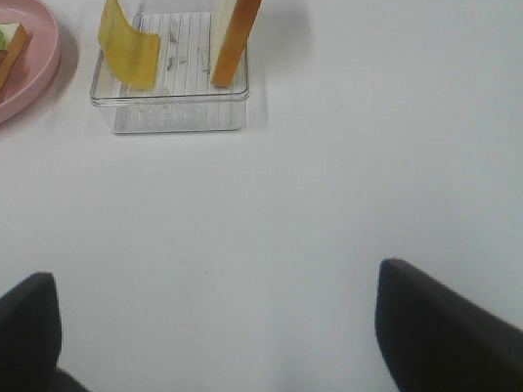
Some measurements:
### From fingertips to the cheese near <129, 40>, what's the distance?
Roughly 16.4 in.

